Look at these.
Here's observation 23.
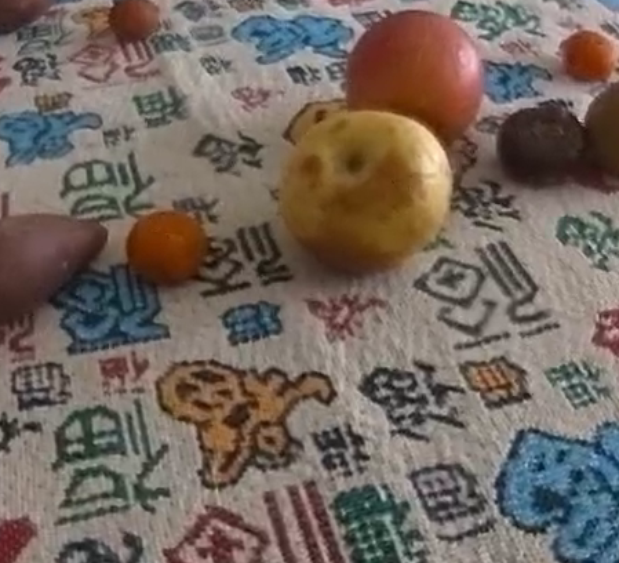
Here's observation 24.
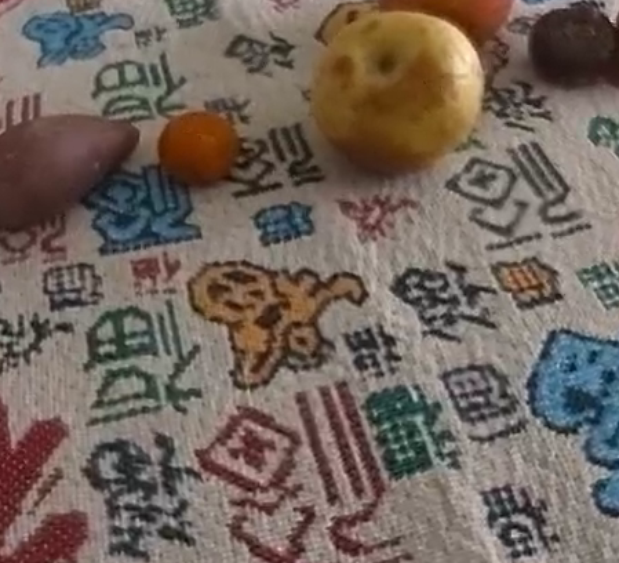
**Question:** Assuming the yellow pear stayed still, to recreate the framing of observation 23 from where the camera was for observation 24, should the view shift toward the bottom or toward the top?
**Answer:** Toward the top.

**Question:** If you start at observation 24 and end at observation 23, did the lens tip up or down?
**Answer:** Up.

